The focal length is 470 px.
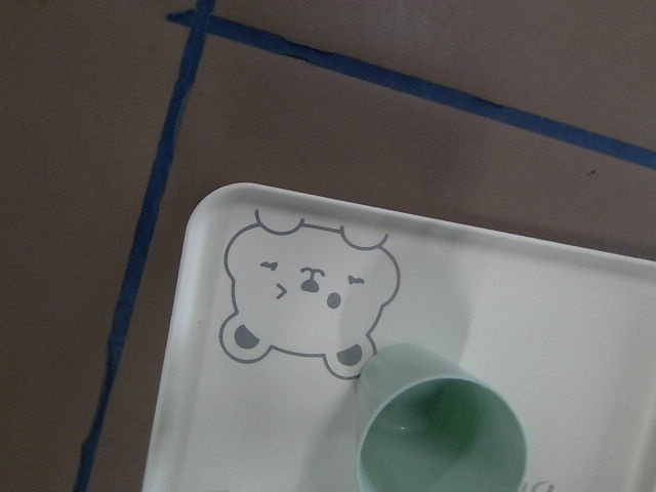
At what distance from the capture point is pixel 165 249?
0.892 ft

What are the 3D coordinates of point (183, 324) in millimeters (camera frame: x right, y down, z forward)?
(-83, 46, 272)

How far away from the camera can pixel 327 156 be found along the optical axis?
0.892 feet

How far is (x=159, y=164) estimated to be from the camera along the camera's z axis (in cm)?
26.7

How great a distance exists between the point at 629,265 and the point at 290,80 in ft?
0.747

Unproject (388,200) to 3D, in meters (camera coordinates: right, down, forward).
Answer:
(0.035, -0.026, 0.276)

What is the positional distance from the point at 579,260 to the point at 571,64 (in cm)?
11.5

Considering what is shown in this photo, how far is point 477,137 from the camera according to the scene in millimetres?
276

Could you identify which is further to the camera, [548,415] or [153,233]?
[548,415]

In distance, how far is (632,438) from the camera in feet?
0.978

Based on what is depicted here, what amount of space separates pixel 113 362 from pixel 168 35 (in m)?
0.189

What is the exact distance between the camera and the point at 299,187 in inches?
10.72

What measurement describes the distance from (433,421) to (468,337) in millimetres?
54

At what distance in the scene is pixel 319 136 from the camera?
270 mm

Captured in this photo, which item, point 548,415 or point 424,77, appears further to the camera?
point 548,415

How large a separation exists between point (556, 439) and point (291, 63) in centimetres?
27.8

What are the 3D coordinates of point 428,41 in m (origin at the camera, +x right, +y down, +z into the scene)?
(0.057, -0.115, 0.269)

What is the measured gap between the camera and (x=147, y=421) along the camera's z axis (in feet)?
0.920

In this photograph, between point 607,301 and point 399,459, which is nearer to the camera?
point 399,459

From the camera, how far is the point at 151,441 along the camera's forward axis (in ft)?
0.913

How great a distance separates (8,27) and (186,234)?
0.148 metres
